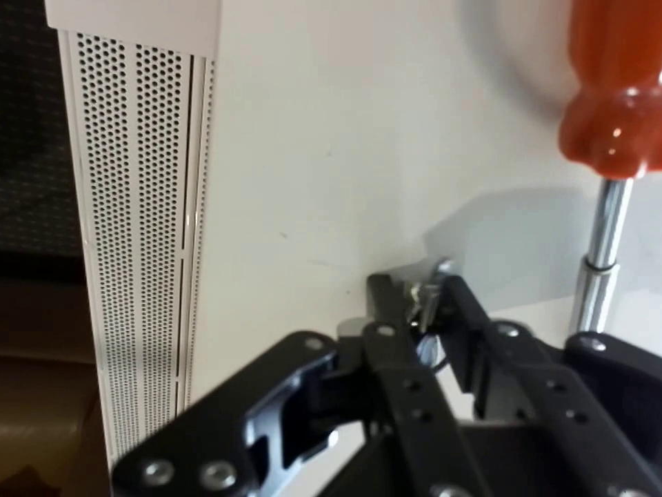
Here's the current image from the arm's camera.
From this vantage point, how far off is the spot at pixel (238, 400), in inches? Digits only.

3.9

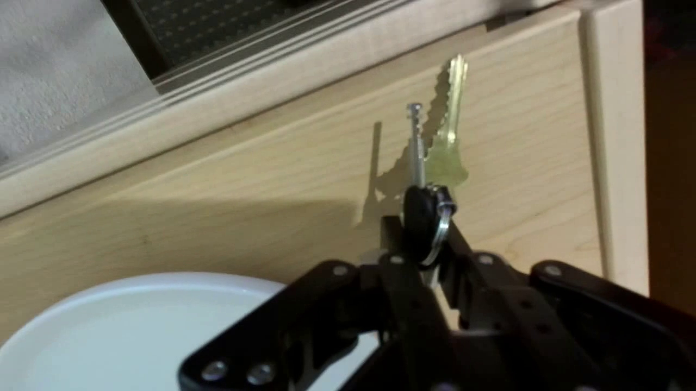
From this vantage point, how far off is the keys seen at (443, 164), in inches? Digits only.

6.4

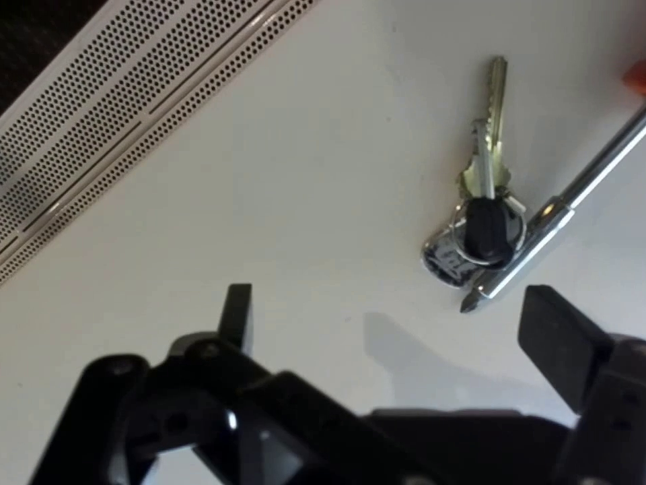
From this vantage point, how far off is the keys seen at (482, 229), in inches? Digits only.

7.8

